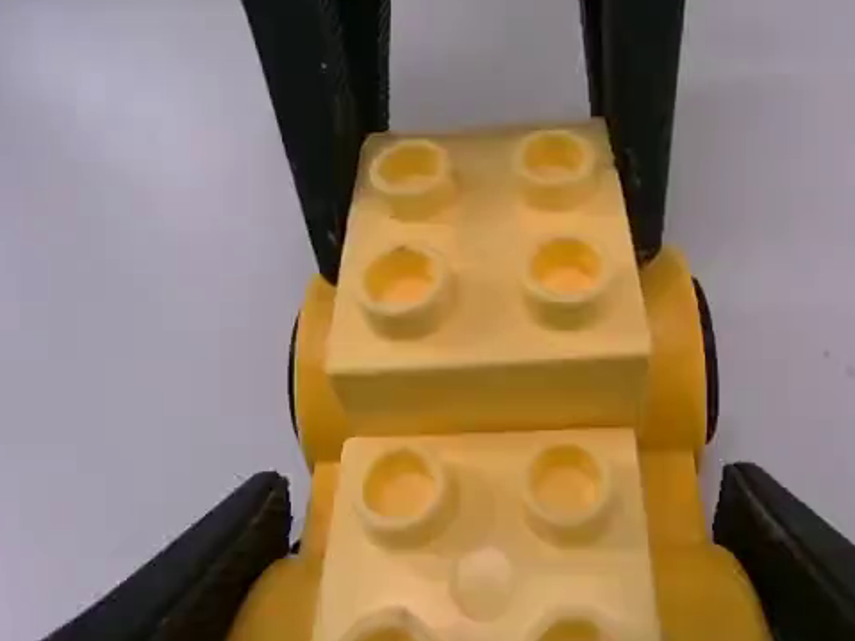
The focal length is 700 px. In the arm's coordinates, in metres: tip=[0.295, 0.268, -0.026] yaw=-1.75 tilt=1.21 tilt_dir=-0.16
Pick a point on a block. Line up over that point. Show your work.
Block: pixel (488, 552)
Spot straight below the gripper: (512, 509)
Offset right in the image ≈ 0.000 m
Offset up in the image ≈ -0.014 m
Image right, in the arm's axes = (cos(yaw), sin(yaw)) = (cos(-1.75), sin(-1.75)) = (-0.178, -0.984)
Image up, in the arm's axes = (-sin(yaw), cos(yaw)) = (0.984, -0.178)
Move = offset right × image right + offset up × image up = 0.000 × (-0.178, -0.984) + (-0.014) × (0.984, -0.178) = (-0.014, 0.002) m
Target = tip + move = (0.295, 0.268) + (-0.014, 0.002) = (0.281, 0.270) m
Length of the move = √((-0.014)² + 0.002²) = 0.014 m
Lined up before moving (within 0.02 m)? 0.014 < 0.02, so yes
